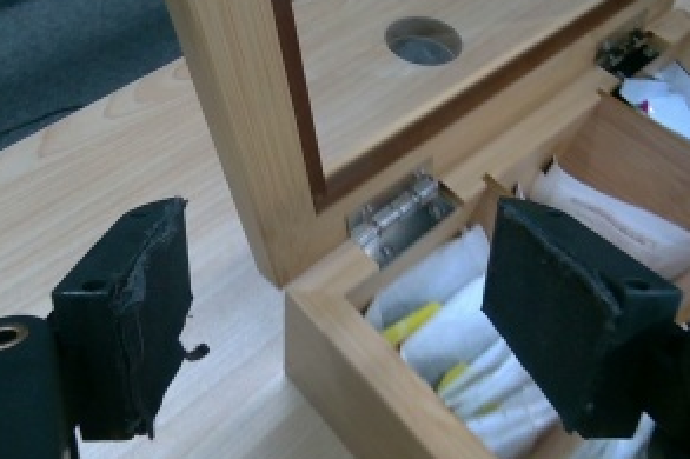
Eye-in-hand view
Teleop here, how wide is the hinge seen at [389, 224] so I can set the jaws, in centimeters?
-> 1.8 cm
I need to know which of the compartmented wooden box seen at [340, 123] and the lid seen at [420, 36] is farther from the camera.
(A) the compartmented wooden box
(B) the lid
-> (B)
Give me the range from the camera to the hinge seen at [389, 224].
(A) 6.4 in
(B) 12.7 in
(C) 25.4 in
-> (A)
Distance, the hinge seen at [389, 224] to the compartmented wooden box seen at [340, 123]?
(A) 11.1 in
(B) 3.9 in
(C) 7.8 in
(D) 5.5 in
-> (D)
